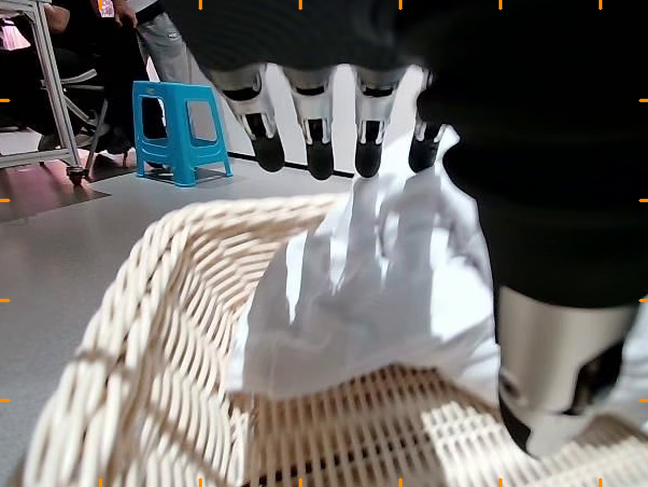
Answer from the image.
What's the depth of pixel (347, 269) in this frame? Depth: 16.9 cm.
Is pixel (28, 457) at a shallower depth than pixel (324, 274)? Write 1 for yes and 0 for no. 1
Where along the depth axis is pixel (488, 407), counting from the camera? 16.3 cm, roughly.
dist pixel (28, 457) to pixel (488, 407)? Straight line: 18.4 cm.
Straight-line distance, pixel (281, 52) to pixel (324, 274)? I get 11.3 cm.
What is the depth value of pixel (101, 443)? It's 10.0 cm away.
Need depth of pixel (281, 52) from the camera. Maybe 7.6 cm.
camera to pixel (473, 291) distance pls Around 15.6 cm.
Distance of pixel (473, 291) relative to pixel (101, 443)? About 15.3 cm apart.
